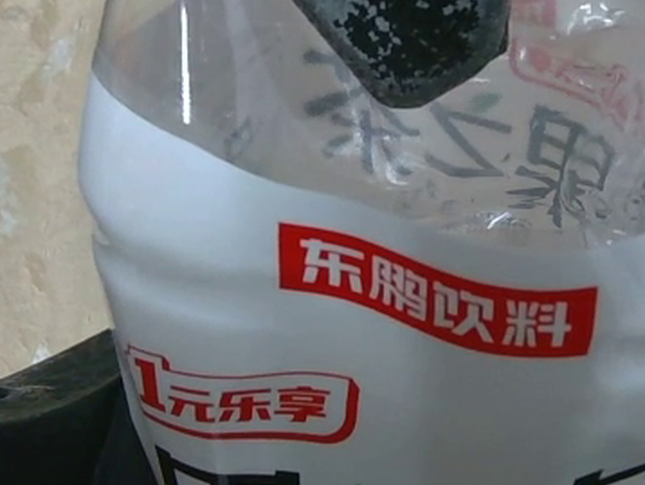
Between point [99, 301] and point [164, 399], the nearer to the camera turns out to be point [164, 399].
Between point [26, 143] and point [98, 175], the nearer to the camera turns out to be point [98, 175].
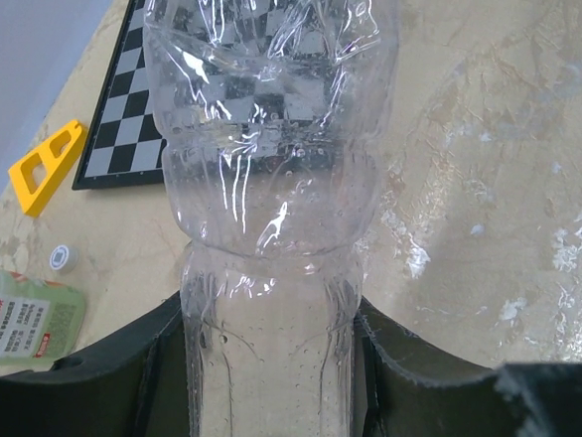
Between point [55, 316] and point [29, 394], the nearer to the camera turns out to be point [29, 394].
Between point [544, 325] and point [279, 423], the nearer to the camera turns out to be point [279, 423].
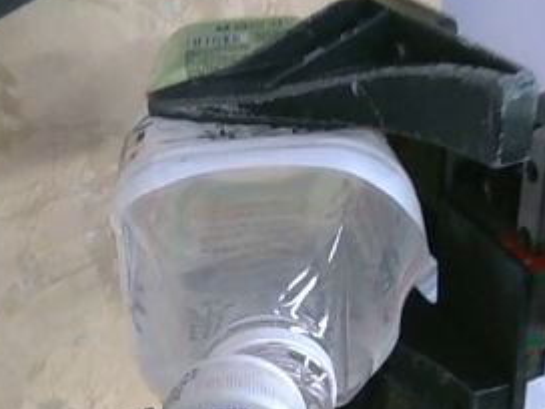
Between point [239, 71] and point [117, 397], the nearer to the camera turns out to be point [239, 71].
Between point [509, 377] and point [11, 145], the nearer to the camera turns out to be point [509, 377].
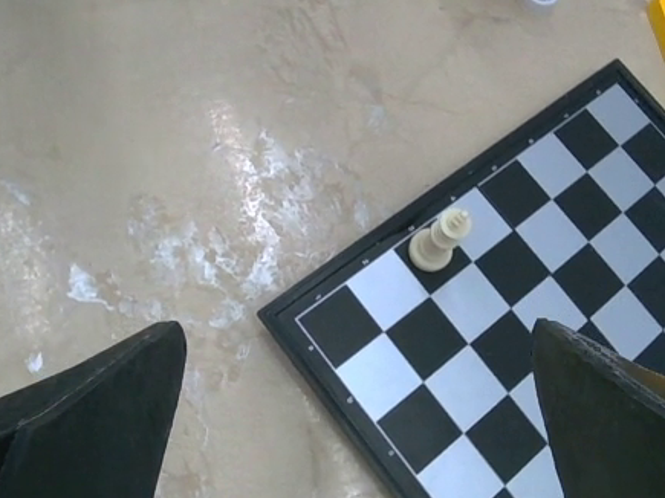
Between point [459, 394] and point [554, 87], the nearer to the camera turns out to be point [459, 394].
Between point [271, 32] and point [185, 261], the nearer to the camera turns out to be point [185, 261].
